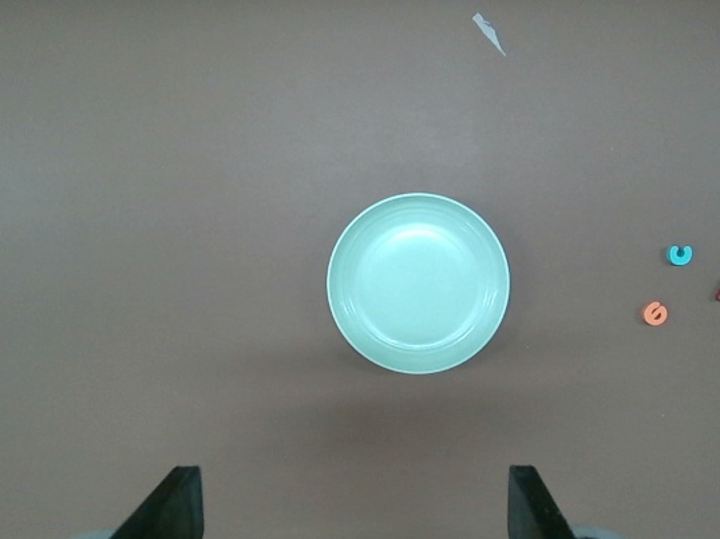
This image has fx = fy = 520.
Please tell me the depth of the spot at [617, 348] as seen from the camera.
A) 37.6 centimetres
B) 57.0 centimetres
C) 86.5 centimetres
B
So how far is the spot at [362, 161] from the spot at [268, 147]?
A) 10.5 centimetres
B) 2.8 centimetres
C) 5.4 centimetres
A
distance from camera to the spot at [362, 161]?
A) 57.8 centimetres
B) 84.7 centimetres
A
